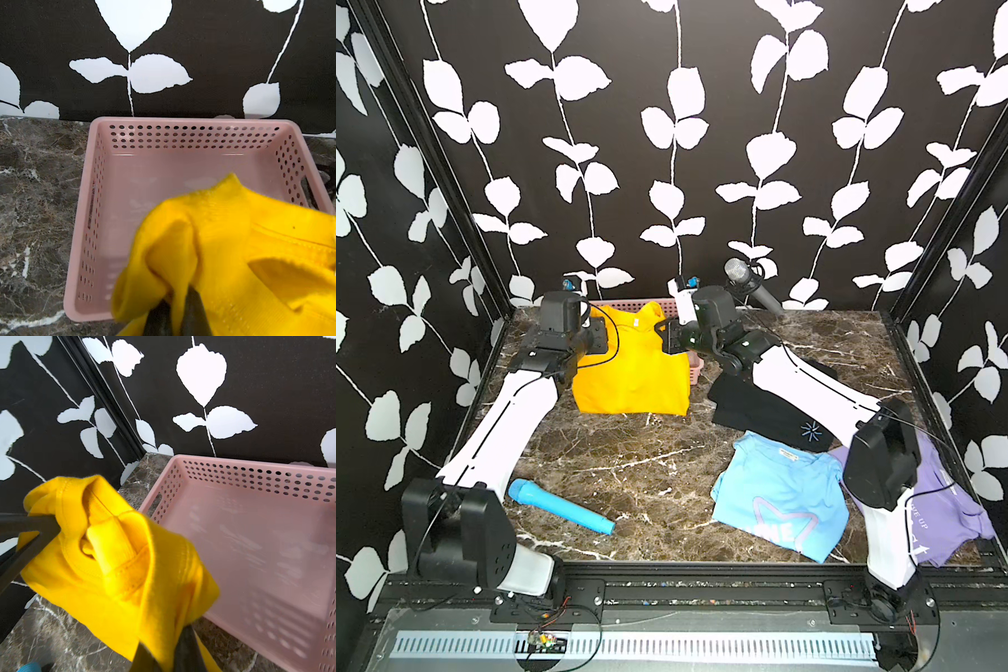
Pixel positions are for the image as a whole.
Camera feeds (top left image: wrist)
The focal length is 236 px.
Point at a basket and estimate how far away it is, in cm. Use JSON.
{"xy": [98, 139], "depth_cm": 35.5}
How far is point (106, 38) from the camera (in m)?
0.342
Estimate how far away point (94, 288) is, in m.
0.307
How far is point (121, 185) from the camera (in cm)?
40.2
